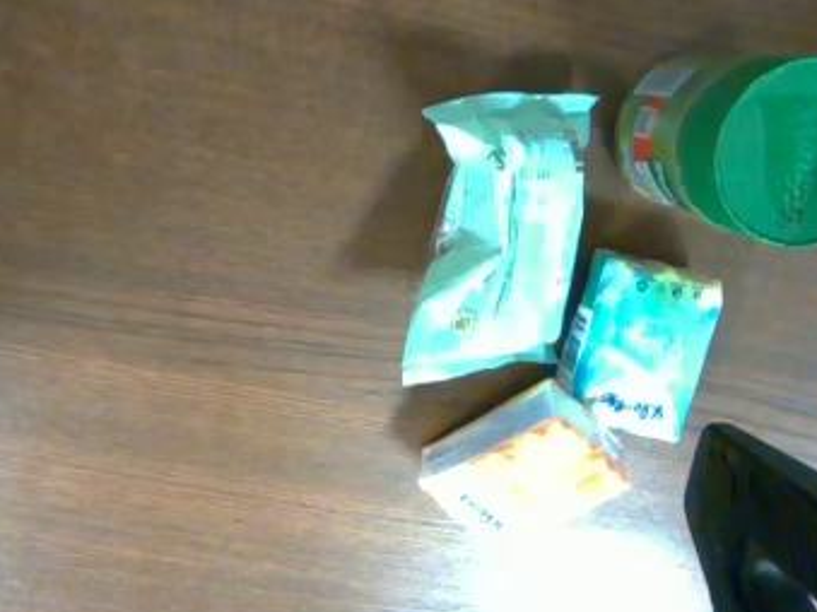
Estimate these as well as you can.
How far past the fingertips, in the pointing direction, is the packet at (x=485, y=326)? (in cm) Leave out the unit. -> 19.1
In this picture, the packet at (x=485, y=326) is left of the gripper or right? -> right
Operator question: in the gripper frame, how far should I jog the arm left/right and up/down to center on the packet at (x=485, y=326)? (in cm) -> 7.2 to the right, 11.5 down
